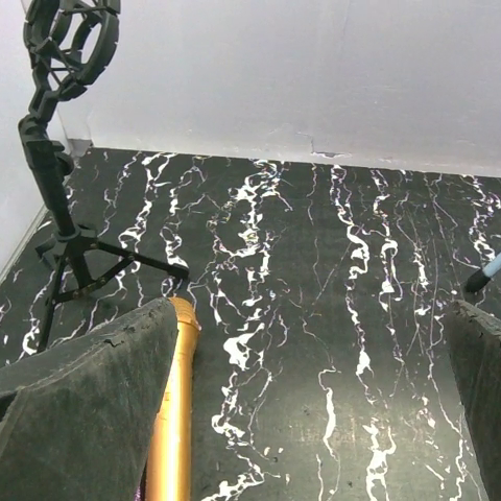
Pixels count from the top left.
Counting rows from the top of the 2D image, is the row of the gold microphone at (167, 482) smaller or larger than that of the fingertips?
larger
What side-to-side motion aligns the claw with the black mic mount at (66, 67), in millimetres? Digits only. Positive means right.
-183
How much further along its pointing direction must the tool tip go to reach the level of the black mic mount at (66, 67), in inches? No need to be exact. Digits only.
9
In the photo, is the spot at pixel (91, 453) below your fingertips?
yes
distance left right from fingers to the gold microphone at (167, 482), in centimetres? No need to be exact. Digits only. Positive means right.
-11
